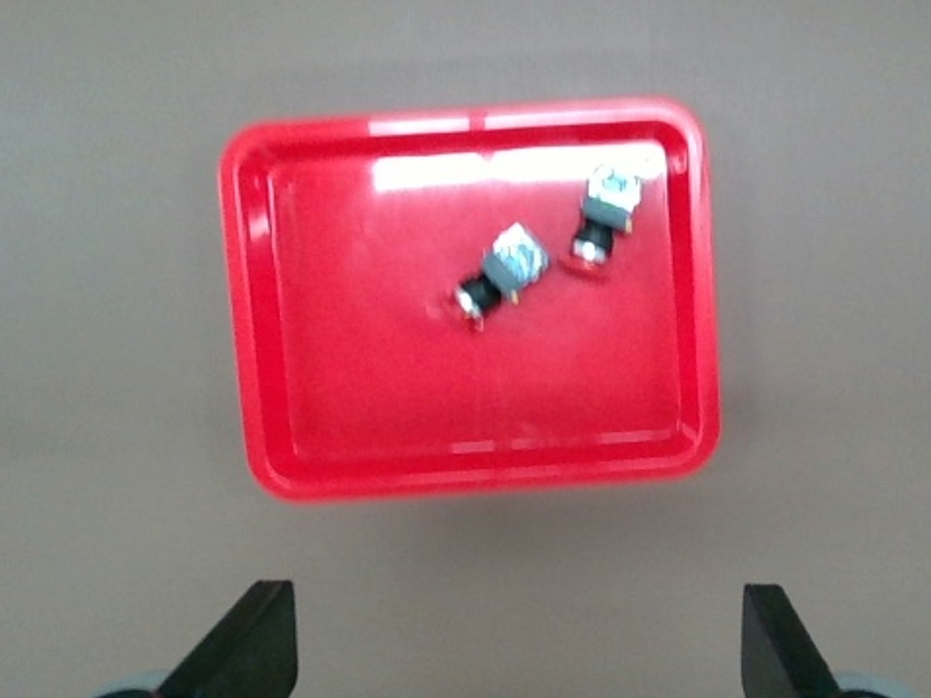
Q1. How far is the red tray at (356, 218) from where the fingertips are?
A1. Something like 42.2 centimetres.

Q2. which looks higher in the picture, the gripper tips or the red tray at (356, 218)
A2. In the picture, the red tray at (356, 218) appears higher than the gripper tips.

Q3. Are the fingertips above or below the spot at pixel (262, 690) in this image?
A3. In the image, the fingertips are above the spot at pixel (262, 690).

